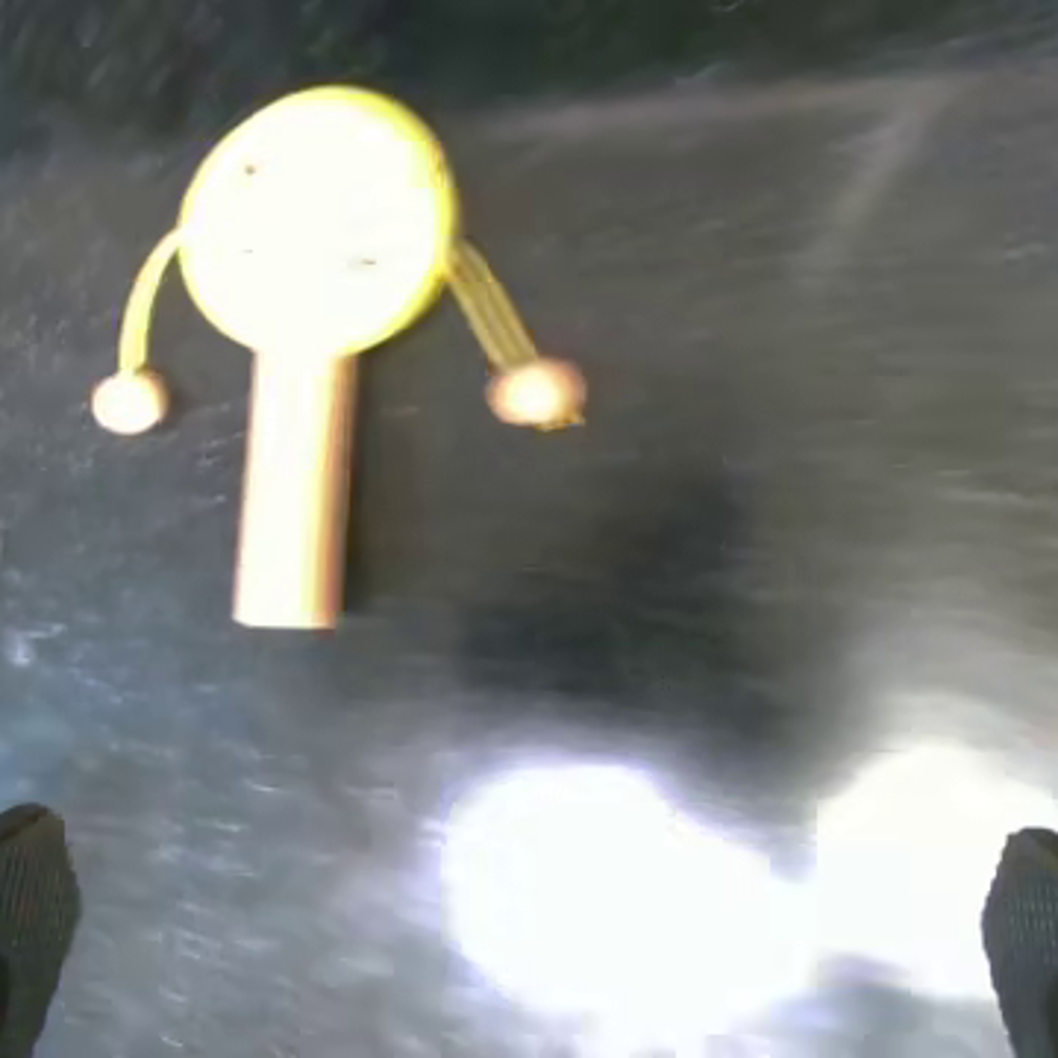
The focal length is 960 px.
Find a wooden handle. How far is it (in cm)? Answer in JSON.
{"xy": [289, 562], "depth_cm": 19.3}
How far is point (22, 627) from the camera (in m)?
0.22
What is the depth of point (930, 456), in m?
0.18
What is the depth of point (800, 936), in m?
0.19
